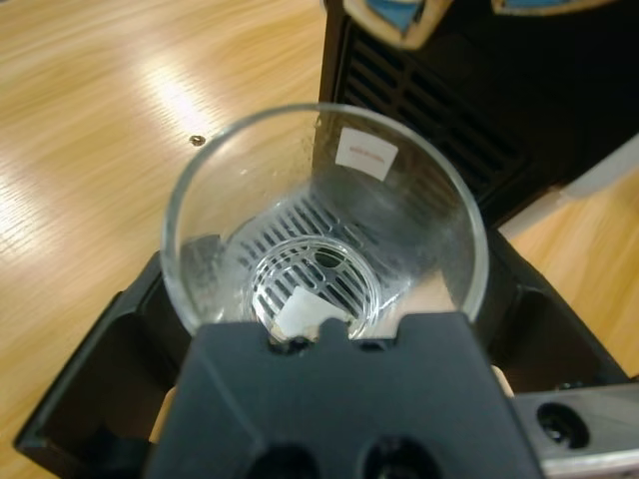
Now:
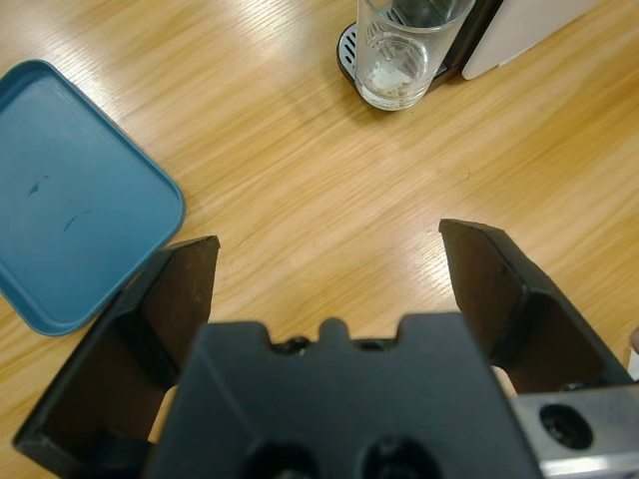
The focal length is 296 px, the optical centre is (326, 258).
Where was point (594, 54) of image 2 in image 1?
[586, 212]
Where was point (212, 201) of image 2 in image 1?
out of view
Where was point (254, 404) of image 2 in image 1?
on the gripper
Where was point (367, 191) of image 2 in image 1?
out of view
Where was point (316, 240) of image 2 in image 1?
out of view
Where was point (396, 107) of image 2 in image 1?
hidden
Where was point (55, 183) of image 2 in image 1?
out of view
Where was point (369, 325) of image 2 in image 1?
out of view
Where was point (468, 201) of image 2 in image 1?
out of view
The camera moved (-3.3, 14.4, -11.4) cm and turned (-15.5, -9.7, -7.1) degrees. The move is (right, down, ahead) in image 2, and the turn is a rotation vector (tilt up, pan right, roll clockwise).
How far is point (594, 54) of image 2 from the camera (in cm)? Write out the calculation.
Same point in image 1: (586, 212)
Lens distortion: too large to triangulate
Depth by eye ≈ 28.6 cm
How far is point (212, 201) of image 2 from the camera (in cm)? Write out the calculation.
Same point in image 1: out of view, so can't triangulate
Depth by eye ≈ 26.6 cm
